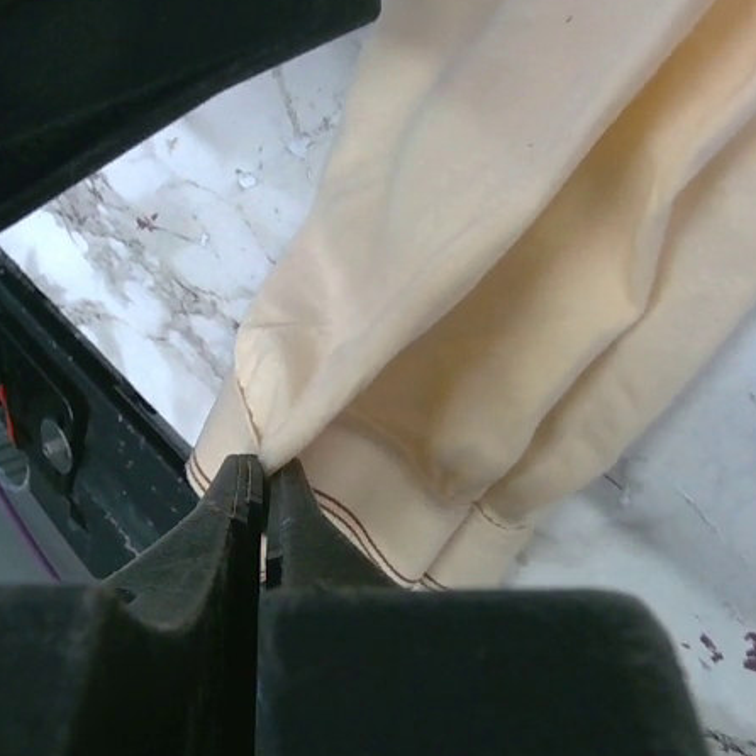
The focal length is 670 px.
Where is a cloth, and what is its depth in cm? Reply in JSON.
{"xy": [617, 238], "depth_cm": 12.6}
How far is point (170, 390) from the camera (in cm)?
27.0
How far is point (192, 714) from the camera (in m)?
0.058
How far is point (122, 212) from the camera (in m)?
0.257
